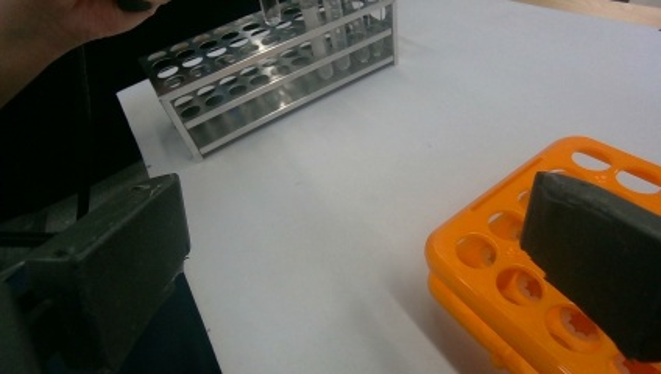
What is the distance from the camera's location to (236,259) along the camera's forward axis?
237 millimetres

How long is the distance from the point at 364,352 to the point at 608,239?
0.144 m

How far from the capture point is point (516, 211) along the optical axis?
0.547 feet

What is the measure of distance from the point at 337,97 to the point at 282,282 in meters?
0.212

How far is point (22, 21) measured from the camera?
26.9cm

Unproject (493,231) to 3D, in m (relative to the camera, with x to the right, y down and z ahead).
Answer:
(0.079, 0.022, 0.164)

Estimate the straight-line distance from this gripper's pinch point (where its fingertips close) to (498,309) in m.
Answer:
0.077

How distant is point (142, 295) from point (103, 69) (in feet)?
4.364

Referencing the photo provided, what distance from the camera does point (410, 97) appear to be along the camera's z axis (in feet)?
1.096

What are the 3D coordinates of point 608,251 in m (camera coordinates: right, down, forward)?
(0.054, 0.013, 0.065)

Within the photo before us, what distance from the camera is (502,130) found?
0.280m

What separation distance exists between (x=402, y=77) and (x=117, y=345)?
13.95 inches

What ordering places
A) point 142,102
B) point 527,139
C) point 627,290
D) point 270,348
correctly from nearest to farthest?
point 627,290
point 270,348
point 527,139
point 142,102

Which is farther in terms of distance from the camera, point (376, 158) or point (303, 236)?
point (376, 158)

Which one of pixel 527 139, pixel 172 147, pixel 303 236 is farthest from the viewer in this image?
pixel 172 147

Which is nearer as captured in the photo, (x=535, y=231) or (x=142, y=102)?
(x=535, y=231)

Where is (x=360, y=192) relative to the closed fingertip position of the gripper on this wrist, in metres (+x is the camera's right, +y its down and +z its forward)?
(0.015, -0.002, 0.147)

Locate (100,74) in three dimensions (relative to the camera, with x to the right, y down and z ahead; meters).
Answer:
(-0.764, -0.376, 1.120)

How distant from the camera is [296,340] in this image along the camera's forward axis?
0.624 feet

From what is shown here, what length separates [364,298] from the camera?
0.659 ft

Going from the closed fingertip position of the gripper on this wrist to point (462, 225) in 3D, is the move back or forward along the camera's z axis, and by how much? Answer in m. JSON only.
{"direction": "forward", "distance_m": 0.054}

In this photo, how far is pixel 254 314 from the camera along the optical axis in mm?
206

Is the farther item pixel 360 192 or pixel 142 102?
pixel 142 102

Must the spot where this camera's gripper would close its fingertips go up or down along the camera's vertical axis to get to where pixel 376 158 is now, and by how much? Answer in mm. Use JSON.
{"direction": "up", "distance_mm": 30}

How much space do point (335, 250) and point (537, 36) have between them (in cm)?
34.1

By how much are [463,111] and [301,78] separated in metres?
0.161

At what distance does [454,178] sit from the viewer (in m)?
0.253
